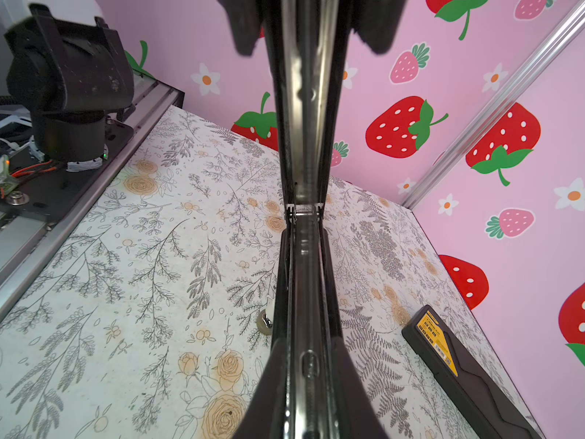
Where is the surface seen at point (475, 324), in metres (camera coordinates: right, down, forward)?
(0.395, 0.211, 0.505)

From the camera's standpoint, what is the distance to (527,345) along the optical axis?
460mm

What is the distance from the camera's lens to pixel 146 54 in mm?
531

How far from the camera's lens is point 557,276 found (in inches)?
17.51

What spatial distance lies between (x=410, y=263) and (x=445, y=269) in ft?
0.617

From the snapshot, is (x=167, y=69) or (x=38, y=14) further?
(x=167, y=69)

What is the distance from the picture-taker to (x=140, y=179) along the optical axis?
1.199 ft

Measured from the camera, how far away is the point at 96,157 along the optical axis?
0.328 metres

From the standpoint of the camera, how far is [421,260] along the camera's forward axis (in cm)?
58.1

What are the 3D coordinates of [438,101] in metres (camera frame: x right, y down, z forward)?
(0.388, -0.292, 0.614)

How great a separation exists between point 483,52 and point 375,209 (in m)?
0.432

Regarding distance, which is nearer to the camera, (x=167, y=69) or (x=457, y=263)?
(x=167, y=69)

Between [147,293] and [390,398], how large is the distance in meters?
0.311

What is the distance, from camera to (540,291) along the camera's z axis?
1.515ft

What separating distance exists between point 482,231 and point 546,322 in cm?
22.0

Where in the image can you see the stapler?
(305, 152)

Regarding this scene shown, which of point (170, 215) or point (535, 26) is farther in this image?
point (535, 26)

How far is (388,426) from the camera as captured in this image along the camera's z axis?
284 mm

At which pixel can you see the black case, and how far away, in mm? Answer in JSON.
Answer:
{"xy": [464, 364], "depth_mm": 371}
